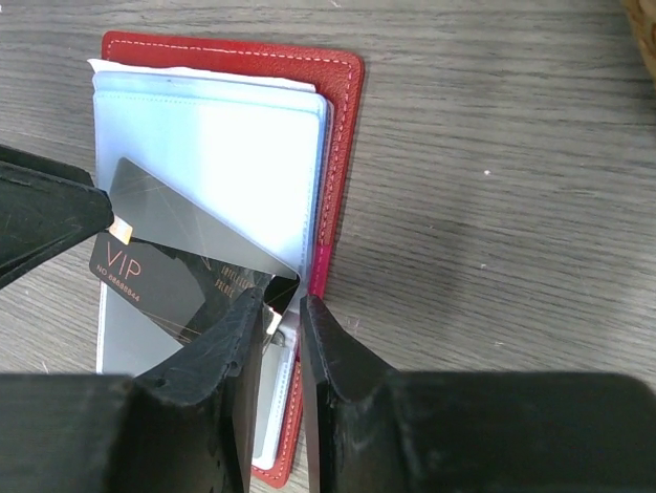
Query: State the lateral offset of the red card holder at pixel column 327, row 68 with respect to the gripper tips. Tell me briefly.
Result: 1.4 centimeters right.
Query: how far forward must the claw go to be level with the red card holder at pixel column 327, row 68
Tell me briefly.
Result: I'd say 4.6 centimeters.
